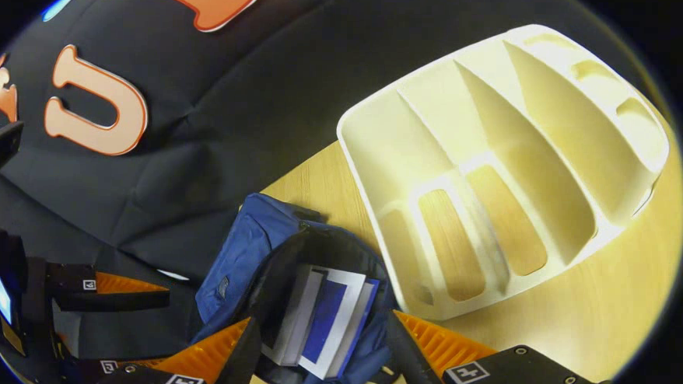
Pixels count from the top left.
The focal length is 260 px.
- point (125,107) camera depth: 11.9 in
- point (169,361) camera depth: 2.4 in
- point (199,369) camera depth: 2.5 in
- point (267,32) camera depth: 11.4 in
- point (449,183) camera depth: 13.8 in
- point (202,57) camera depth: 11.3 in
